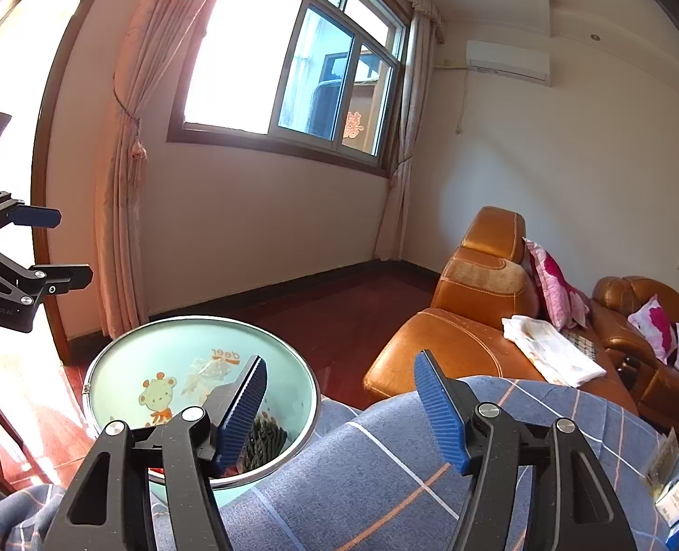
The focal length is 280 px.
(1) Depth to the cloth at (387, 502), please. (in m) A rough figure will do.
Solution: 0.13 m.
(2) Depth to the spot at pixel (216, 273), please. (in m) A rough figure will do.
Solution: 1.31 m.
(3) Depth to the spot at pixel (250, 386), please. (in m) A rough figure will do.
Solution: 0.10 m.
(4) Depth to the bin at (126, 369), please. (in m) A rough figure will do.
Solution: 0.23 m.
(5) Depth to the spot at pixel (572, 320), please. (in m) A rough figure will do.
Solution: 1.17 m.
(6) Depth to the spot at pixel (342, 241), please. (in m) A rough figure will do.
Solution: 2.10 m.
